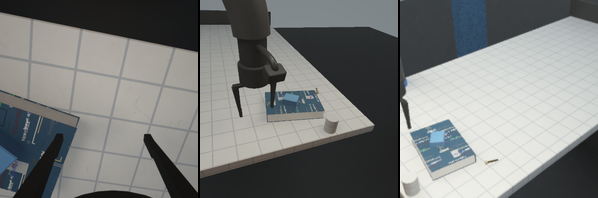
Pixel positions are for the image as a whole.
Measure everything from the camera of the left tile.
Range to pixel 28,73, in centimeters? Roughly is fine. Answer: 21 cm from the camera.
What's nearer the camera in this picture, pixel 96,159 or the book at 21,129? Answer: The nearer one is the book at 21,129.
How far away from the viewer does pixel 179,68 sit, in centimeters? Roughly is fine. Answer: 21 cm from the camera.
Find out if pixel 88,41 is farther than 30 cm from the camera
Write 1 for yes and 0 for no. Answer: 0
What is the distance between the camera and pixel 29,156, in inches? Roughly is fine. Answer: 8 in or so.
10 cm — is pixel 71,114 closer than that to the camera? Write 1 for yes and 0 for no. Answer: 0
